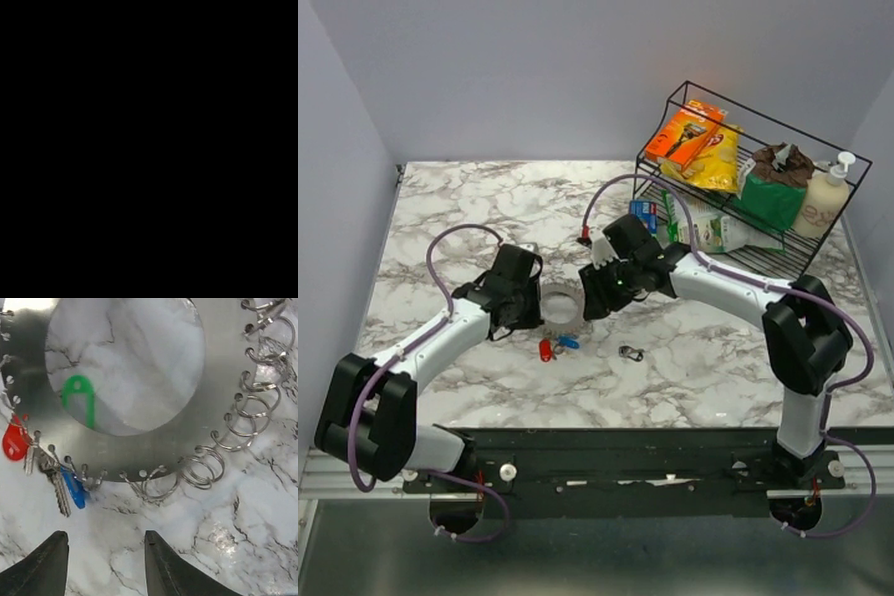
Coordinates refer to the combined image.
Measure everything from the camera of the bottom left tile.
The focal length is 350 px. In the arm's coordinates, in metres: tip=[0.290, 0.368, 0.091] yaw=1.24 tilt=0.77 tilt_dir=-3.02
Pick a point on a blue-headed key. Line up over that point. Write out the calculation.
Blue-headed key: at (73, 490)
Spot straight below the gripper: (156, 502)
Error right in the image ≈ -0.053 m
Error up in the image ≈ 0.006 m
Image right, in the arm's axes = (cos(yaw), sin(yaw)) = (cos(1.24), sin(1.24)) = (0.325, 0.946)
Image up, in the arm's axes = (-sin(yaw), cos(yaw)) = (-0.946, 0.325)
Move = error right * image right + error up * image up = -0.053 * (0.325, 0.946) + 0.006 * (-0.946, 0.325) = (-0.023, -0.048) m
New position = tip + move = (0.290, 0.368) + (-0.023, -0.048) = (0.267, 0.320) m
Length of the move = sqrt((-0.023)^2 + (-0.048)^2) = 0.053 m
Lined up before moving (within 0.02 m)? 0.053 >= 0.02, so no
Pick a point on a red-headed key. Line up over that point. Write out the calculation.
Red-headed key: at (16, 442)
Spot straight below the gripper: (156, 502)
Error right in the image ≈ -0.102 m
Error up in the image ≈ 0.037 m
Image right, in the arm's axes = (cos(yaw), sin(yaw)) = (cos(1.24), sin(1.24)) = (0.325, 0.946)
Image up, in the arm's axes = (-sin(yaw), cos(yaw)) = (-0.946, 0.325)
Move = error right * image right + error up * image up = -0.102 * (0.325, 0.946) + 0.037 * (-0.946, 0.325) = (-0.068, -0.084) m
New position = tip + move = (0.290, 0.368) + (-0.068, -0.084) = (0.222, 0.284) m
Length of the move = sqrt((-0.068)^2 + (-0.084)^2) = 0.108 m
Lined up before moving (within 0.02 m)? 0.108 >= 0.02, so no
